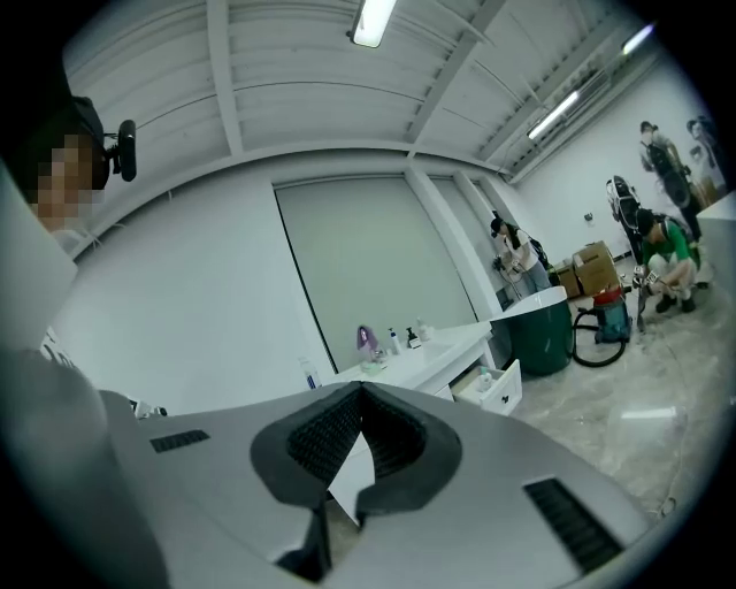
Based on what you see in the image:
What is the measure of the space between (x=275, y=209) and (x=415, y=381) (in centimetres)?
146.2

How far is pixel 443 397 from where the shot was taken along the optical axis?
65.5 cm

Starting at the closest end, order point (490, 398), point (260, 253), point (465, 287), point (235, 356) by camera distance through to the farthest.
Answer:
1. point (490, 398)
2. point (235, 356)
3. point (260, 253)
4. point (465, 287)

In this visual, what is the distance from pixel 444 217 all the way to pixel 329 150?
1.439 m

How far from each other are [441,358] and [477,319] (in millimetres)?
1382

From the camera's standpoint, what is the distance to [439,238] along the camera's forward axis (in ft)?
5.928

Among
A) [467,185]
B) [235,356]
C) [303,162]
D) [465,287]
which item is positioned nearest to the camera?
[235,356]

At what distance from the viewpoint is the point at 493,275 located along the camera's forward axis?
1.954 meters

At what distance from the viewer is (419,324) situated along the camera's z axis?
115.7cm

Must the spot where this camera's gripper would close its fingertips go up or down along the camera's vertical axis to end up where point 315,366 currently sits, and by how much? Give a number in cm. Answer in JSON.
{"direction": "down", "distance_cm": 35.4}

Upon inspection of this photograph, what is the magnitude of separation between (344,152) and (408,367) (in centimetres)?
211.4

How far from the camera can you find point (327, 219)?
1469 mm

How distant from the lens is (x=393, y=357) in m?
1.051

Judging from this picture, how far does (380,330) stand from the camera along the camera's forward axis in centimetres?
134.6

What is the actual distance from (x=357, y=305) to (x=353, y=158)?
1.558m

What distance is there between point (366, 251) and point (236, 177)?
138.7cm

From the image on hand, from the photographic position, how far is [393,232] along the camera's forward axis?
163.6 centimetres

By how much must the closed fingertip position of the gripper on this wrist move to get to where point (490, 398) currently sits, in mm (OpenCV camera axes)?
(492, 330, 424)

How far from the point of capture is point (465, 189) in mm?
2150

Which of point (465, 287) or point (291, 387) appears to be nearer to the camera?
point (291, 387)

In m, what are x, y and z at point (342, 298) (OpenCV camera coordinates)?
(-0.175, -0.007, 1.326)

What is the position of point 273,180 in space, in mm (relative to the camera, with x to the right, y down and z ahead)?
(-855, -1115, 1320)

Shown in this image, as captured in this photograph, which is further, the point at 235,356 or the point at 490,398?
the point at 235,356

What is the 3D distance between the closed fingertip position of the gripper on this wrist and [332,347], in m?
1.170

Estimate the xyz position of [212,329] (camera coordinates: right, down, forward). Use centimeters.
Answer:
(-95.8, 18.9, 87.4)

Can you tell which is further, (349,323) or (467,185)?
(467,185)

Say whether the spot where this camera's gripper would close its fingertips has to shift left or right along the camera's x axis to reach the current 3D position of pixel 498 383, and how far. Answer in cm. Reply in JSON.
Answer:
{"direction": "right", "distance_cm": 53.6}
